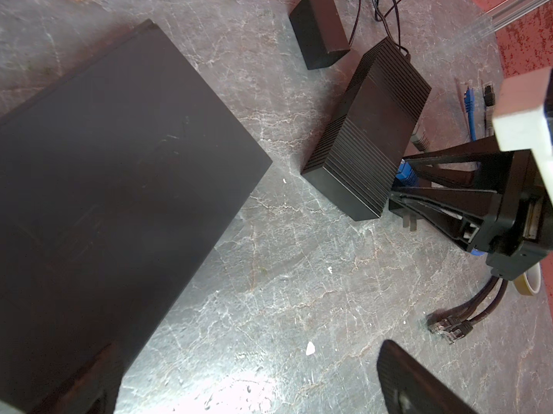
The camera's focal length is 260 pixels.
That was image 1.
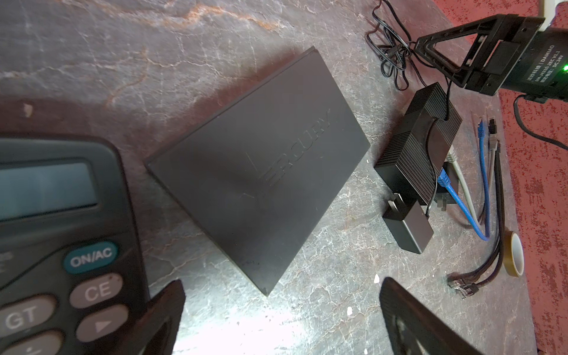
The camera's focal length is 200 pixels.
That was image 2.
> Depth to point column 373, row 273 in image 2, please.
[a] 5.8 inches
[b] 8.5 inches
[b] 8.5 inches
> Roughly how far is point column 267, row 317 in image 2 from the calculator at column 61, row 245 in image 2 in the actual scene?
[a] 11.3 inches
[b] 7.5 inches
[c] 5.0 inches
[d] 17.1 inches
[c] 5.0 inches
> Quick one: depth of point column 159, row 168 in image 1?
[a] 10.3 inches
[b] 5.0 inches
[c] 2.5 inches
[b] 5.0 inches
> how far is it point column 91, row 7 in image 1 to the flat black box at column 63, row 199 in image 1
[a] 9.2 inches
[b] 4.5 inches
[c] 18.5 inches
[b] 4.5 inches
